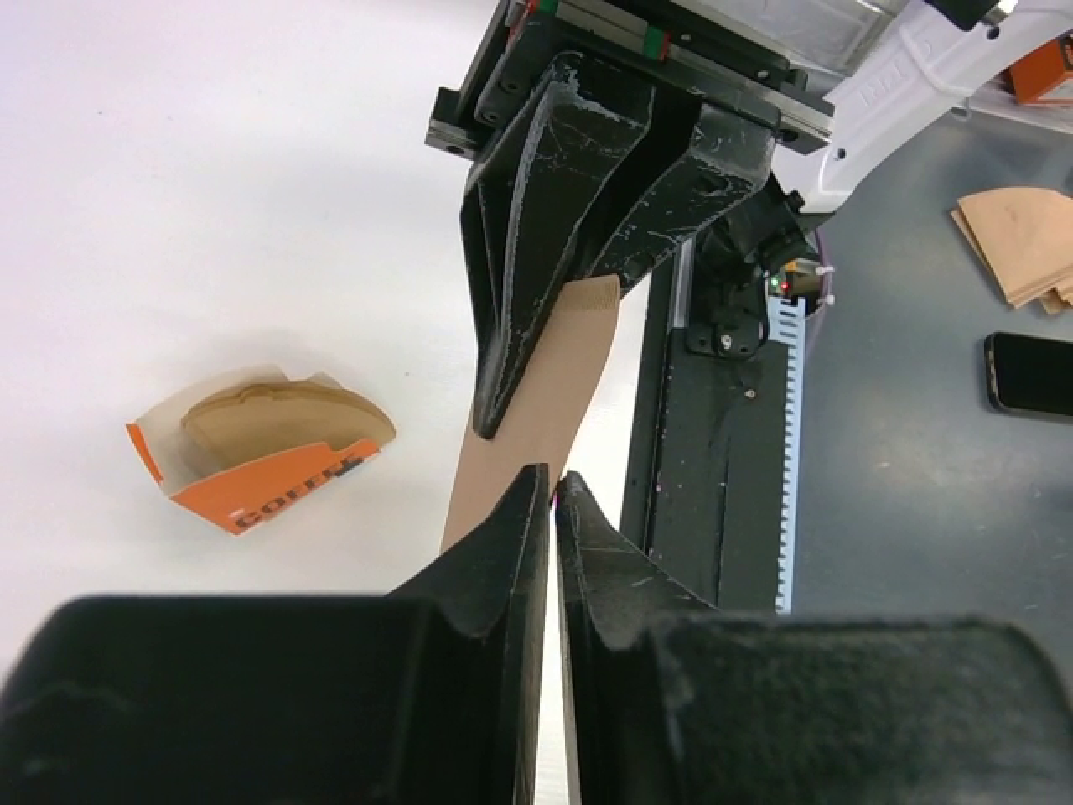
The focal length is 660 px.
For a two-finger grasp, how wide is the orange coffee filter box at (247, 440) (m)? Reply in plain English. Measured across, the orange coffee filter box at (247, 440) comes to 0.143 m.
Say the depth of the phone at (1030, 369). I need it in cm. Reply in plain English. The phone at (1030, 369) appears at a camera distance of 64.3 cm.
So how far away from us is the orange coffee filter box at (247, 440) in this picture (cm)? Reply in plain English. The z-distance from the camera to the orange coffee filter box at (247, 440) is 44.3 cm.
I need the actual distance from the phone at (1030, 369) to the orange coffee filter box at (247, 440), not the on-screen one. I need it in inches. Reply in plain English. As the crow flies, the phone at (1030, 369) to the orange coffee filter box at (247, 440) is 28.2 in.
